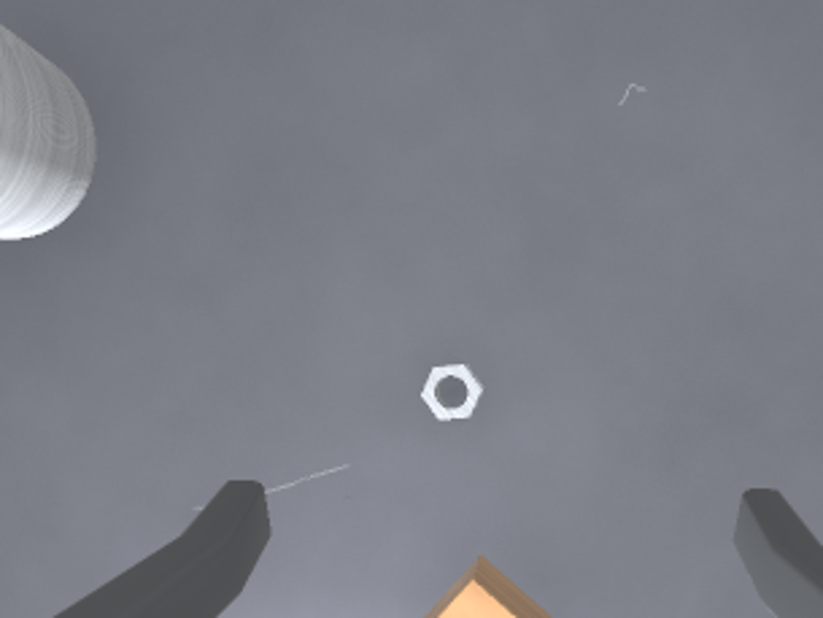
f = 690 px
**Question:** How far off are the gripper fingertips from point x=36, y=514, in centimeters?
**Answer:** approx. 17.8 cm

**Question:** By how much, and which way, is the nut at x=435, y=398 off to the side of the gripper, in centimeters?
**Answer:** left: 2.1 cm

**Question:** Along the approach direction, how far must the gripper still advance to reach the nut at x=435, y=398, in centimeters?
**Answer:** approx. 6.7 cm

